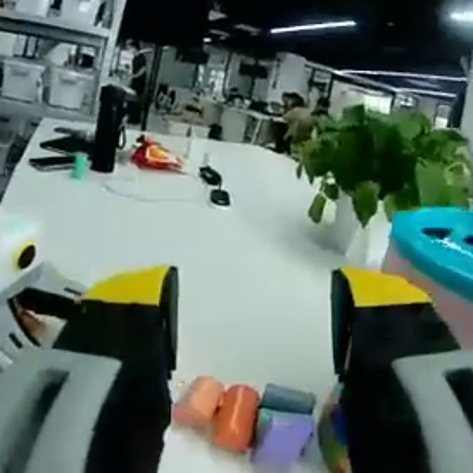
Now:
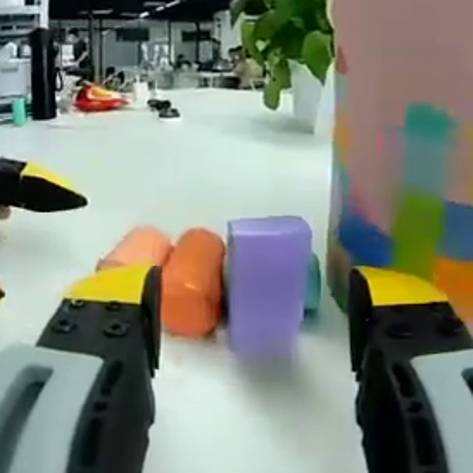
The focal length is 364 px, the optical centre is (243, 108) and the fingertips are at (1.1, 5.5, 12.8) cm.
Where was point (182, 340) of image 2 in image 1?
[222, 452]
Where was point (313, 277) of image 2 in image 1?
[310, 434]
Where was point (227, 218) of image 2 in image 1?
[262, 370]
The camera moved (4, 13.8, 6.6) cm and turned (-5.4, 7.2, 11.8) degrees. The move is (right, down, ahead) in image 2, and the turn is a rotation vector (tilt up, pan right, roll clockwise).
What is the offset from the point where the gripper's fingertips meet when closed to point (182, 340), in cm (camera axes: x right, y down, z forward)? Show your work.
In image 1: (222, 452)
Lens distortion: too large to triangulate
Depth: about 13.7 cm
Right of the camera: about -2.7 cm
Down from the camera: about 10.4 cm
From the fingertips = (right, down, depth) - fingertips = (-2.7, 10.4, 13.7) - (1.1, 5.5, 12.8) = (-3.8, 4.9, 0.9) cm
Would closing now pinch that exact spot? no
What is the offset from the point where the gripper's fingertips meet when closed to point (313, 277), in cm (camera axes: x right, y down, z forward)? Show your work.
In image 1: (310, 434)
Lens distortion: too large to triangulate
Depth: about 15.3 cm
Right of the camera: about 3.2 cm
Down from the camera: about 7.8 cm
From the fingertips = (right, down, depth) - fingertips = (3.2, 7.8, 15.3) - (1.1, 5.5, 12.8) = (2.1, 2.3, 2.5) cm
Would closing now pinch that exact spot? no
